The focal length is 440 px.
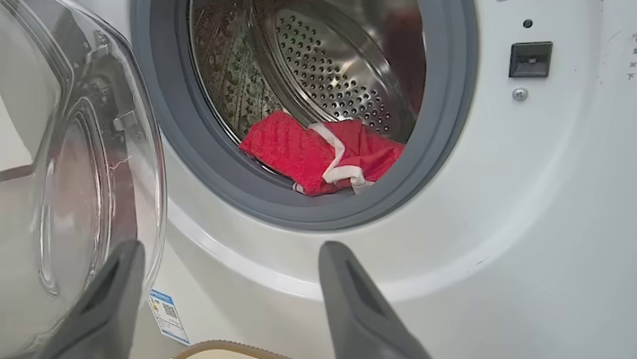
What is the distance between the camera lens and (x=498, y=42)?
299 mm

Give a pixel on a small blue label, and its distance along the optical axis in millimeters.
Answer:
(166, 313), 621 millimeters

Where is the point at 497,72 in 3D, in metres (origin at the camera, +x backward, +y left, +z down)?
(-0.308, -0.110, -0.068)

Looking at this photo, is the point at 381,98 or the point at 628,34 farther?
the point at 381,98

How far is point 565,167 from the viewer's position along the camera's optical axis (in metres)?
0.306

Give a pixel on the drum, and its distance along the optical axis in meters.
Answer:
(344,16), 0.651 meters

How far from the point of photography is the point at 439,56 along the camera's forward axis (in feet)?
1.027

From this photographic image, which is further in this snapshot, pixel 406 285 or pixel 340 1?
pixel 340 1

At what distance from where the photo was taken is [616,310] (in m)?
0.331

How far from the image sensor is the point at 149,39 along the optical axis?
0.410 meters

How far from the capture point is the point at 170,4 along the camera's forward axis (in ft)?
1.354

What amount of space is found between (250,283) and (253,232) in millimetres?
61

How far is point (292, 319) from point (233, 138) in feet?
0.717

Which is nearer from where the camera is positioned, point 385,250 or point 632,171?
point 632,171

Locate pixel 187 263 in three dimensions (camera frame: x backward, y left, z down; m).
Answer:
(-0.540, 0.166, 0.108)

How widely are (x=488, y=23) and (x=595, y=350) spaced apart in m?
0.241

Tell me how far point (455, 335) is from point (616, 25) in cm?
26.0

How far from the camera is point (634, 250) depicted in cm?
30.8

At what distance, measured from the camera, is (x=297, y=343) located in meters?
0.510
